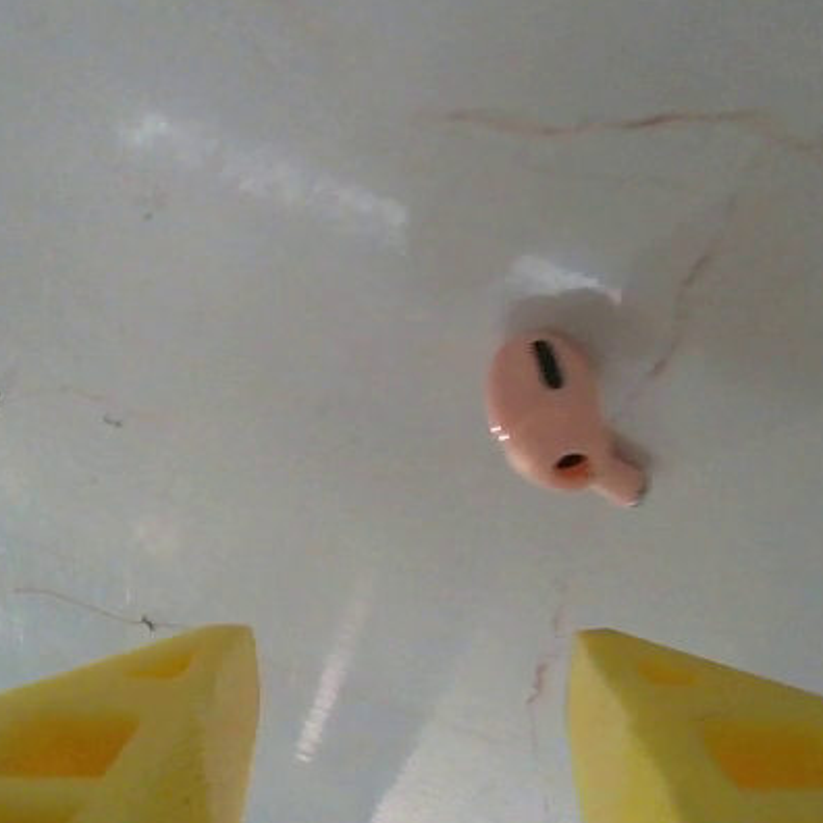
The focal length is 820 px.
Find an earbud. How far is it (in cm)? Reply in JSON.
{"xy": [545, 422], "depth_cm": 10.5}
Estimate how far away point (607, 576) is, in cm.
13.8
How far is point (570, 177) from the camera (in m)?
0.101
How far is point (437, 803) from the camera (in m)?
0.197
